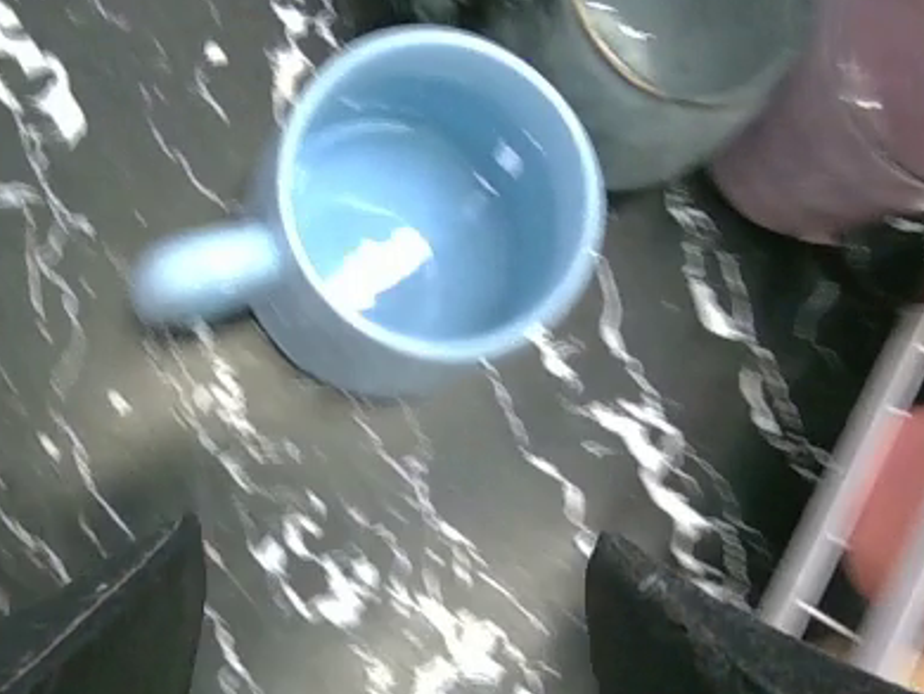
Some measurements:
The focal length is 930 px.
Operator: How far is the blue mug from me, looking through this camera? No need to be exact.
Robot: 33 centimetres
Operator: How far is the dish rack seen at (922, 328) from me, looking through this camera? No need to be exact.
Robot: 32 centimetres
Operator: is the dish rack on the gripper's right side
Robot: yep
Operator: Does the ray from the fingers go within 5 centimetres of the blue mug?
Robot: nope
